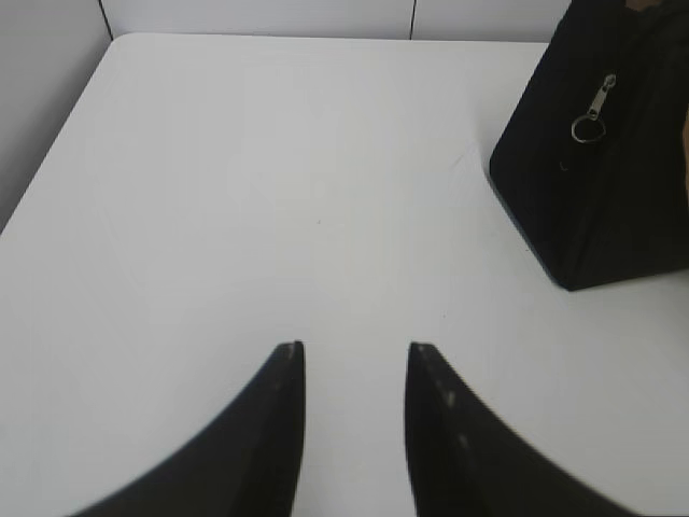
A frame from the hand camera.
Q1. Where's the bag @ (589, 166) relative to the claw, left or right? Format: JSON
A1. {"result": "right"}

Q2. Would the hand remain short of the bag following a 70 cm forward move along its axis? Format: JSON
A2. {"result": false}

